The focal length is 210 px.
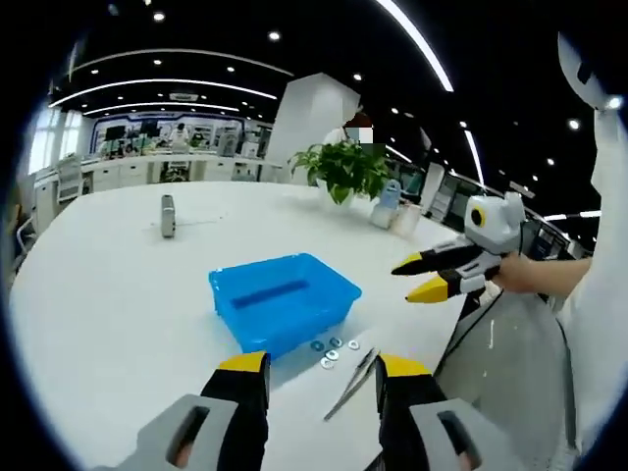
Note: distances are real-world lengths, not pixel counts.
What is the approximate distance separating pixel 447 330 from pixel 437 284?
0.583ft

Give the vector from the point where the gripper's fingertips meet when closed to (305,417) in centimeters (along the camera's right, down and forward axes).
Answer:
(-2.2, 9.3, 3.2)

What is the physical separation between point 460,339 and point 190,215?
0.700 m

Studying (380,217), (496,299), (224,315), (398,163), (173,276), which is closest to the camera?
(224,315)

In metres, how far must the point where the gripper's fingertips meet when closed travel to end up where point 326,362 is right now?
0.119

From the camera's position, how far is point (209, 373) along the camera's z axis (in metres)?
0.158

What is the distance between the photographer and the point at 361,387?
7.56 inches

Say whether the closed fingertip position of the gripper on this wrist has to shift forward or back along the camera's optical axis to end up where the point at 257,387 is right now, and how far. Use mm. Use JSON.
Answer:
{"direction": "back", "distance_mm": 47}

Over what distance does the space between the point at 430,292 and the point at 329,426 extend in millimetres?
177

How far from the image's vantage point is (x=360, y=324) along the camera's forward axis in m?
0.290

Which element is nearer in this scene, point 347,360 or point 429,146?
point 347,360

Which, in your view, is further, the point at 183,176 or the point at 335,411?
the point at 183,176

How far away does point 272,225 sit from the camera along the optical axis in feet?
1.838

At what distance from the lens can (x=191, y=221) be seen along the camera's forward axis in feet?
1.474

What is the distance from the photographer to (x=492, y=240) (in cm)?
18.9

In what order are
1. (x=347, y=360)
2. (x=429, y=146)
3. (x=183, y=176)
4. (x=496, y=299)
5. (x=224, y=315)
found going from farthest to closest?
(x=183, y=176) → (x=429, y=146) → (x=496, y=299) → (x=347, y=360) → (x=224, y=315)

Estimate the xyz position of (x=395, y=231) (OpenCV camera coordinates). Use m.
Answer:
(0.276, -0.091, 0.781)

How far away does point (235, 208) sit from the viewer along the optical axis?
61.1 centimetres

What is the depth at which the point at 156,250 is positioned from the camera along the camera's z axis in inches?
11.81

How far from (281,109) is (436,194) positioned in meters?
4.474

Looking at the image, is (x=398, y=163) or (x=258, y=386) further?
(x=398, y=163)

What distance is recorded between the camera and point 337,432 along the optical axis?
0.138 meters

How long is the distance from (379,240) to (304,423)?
1.960 ft

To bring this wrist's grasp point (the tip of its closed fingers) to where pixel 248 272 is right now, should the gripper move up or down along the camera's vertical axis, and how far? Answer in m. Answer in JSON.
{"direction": "up", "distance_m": 0.035}

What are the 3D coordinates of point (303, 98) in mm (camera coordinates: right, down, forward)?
(-350, -2437, 2554)

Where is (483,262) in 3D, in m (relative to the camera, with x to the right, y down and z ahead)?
(0.190, 0.010, 0.197)

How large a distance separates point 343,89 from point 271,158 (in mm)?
1732
